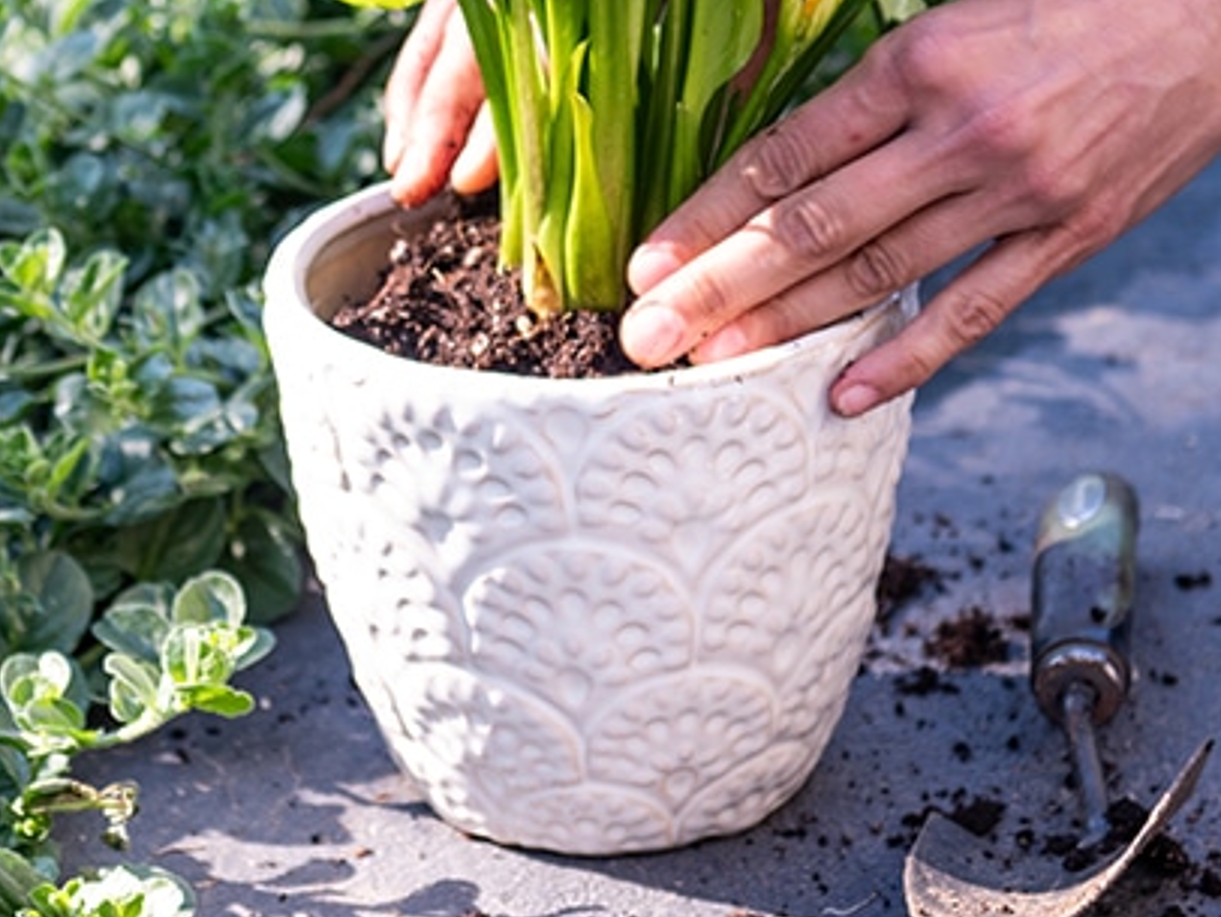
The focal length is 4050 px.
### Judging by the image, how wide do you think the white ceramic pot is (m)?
0.166

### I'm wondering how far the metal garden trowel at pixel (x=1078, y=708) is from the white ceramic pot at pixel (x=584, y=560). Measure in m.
0.153

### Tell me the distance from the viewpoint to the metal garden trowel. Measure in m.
1.051

